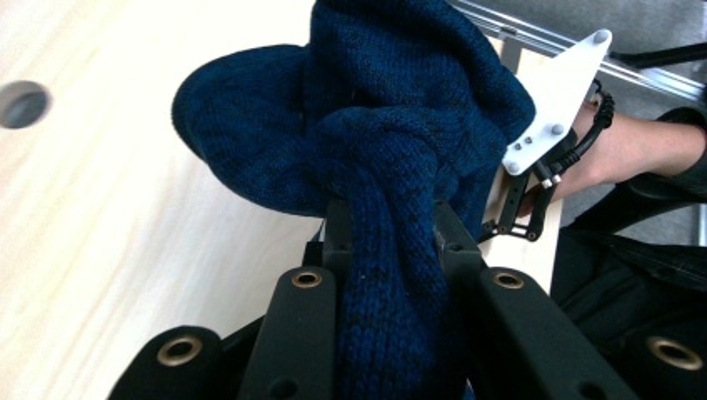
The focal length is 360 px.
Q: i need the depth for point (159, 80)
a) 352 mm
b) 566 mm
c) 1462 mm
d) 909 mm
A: a
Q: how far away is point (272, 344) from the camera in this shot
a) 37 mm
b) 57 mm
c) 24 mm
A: b
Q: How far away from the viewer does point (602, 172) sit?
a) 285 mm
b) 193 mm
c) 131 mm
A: a
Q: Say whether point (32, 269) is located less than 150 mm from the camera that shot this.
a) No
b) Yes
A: a
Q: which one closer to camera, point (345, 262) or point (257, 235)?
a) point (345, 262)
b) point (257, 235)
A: a
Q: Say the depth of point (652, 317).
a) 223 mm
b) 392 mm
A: b
